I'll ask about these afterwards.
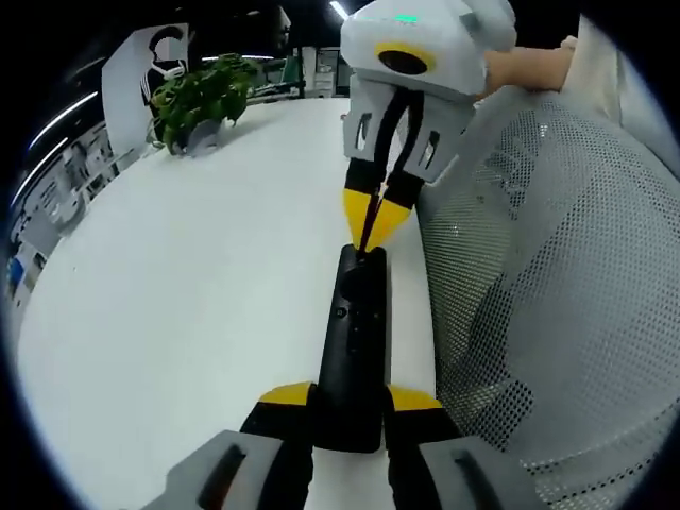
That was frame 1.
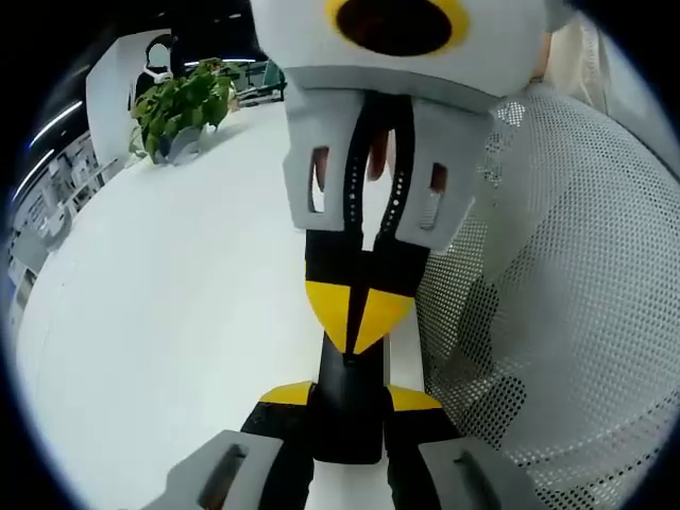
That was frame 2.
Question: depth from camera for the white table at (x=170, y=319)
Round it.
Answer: That's 0.14 metres.

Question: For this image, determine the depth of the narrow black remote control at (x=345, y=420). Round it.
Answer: Estimated at 0.10 metres.

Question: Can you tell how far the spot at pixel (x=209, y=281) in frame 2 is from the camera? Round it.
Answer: Approximately 0.17 metres.

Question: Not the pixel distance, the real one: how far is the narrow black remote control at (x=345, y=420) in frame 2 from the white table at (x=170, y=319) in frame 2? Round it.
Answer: I'd say 0.16 metres.

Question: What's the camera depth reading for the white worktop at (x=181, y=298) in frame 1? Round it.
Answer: It's roughly 0.16 metres from the lens.

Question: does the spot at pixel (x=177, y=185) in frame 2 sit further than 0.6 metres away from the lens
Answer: Nope.

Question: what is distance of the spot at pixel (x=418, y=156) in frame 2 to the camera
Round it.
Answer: Depth: 0.07 metres.

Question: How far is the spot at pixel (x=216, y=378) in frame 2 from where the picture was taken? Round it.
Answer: 0.12 metres, roughly.

